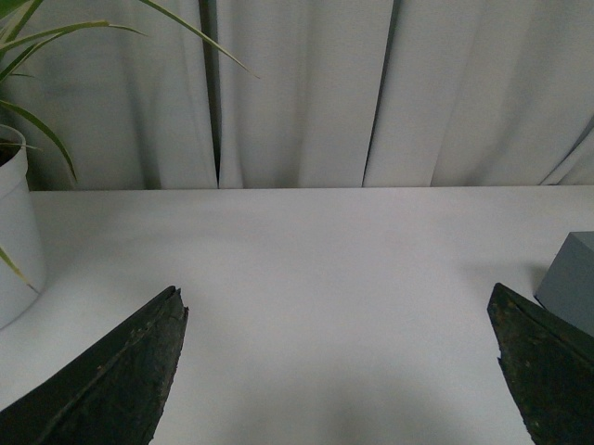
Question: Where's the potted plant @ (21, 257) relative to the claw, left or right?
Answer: left

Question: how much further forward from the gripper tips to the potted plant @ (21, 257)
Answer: about 7.0 in

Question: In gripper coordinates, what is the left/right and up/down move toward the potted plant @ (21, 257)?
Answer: 9.5 in left; 4.3 in down

